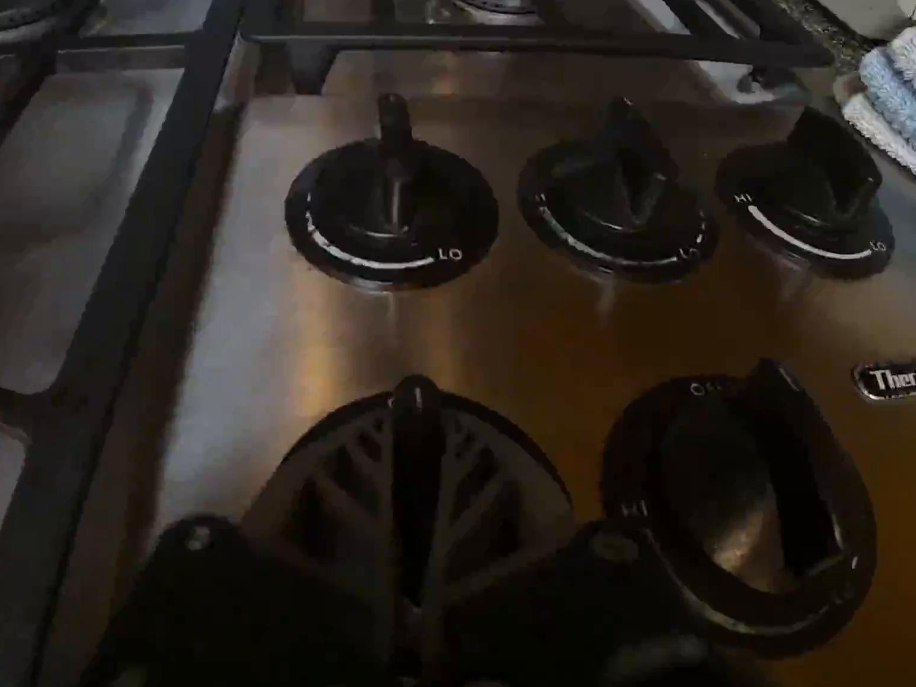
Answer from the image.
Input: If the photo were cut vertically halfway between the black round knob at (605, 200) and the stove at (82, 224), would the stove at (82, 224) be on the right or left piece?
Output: Left.
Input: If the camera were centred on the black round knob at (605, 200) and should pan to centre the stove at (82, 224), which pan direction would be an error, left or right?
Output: Right.
